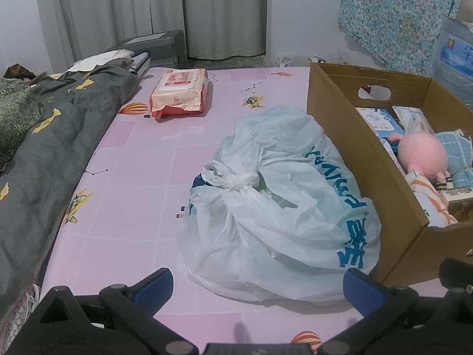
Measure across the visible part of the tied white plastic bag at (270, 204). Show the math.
Real size ~ 19.4 cm
Endpoints: (188, 201), (375, 208)
Size in pixels = sqrt((375 - 188)**2 + (208 - 201)**2) = 187 px
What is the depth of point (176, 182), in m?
0.372
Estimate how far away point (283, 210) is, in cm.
22.0
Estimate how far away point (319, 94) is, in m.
0.409
